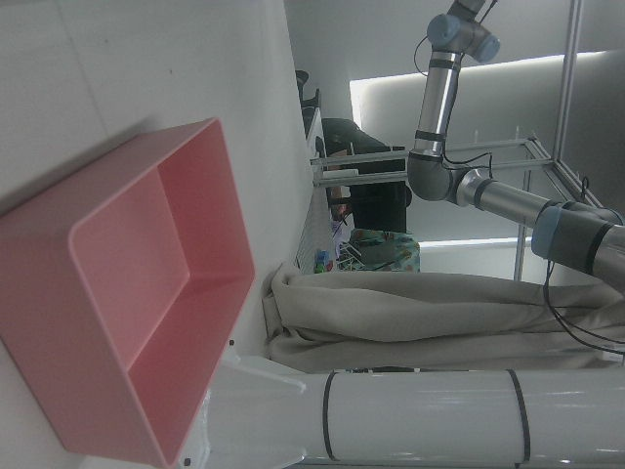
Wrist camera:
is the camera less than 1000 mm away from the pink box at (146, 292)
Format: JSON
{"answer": true}

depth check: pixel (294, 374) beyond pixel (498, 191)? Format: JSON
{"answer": false}

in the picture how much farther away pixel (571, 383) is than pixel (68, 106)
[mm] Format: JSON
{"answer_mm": 161}

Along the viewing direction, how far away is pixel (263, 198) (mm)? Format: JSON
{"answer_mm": 1096}

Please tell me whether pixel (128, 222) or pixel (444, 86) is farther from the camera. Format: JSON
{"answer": "pixel (444, 86)"}

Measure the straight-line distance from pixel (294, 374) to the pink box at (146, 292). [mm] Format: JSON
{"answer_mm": 288}

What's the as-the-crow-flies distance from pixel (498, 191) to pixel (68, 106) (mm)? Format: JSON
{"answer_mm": 1065}

